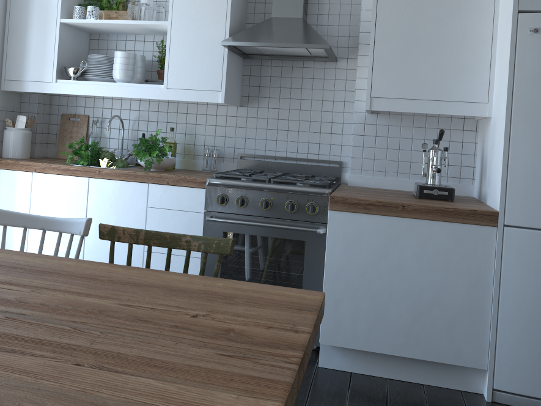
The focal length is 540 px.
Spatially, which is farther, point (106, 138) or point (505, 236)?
point (106, 138)

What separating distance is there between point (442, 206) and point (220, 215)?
1174 millimetres

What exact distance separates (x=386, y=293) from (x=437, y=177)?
2.37ft

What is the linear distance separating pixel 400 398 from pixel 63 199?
7.32 ft

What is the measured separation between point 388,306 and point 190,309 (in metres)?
1.55

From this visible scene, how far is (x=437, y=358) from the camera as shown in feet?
8.80

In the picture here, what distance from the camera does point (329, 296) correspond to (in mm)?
2755

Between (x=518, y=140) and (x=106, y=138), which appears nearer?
(x=518, y=140)

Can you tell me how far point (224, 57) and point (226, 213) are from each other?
96cm

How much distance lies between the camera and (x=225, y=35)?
10.4 ft

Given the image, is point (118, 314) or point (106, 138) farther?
point (106, 138)

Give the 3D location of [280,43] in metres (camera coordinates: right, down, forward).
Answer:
(0.06, -0.90, 2.97)

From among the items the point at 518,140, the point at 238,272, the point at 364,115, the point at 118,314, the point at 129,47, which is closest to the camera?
the point at 118,314

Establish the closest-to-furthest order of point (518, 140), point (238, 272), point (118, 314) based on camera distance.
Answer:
point (118, 314) → point (518, 140) → point (238, 272)

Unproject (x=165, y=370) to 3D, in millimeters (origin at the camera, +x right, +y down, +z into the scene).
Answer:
(-193, 304, 1036)

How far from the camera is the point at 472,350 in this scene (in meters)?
2.65

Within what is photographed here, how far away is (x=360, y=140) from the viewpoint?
131 inches

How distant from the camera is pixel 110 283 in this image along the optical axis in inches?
60.2

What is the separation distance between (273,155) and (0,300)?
242 cm

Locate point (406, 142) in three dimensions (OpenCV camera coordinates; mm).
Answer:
(823, -370, 3265)

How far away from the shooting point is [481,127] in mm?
3085

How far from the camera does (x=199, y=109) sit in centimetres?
365

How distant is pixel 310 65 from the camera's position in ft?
11.4
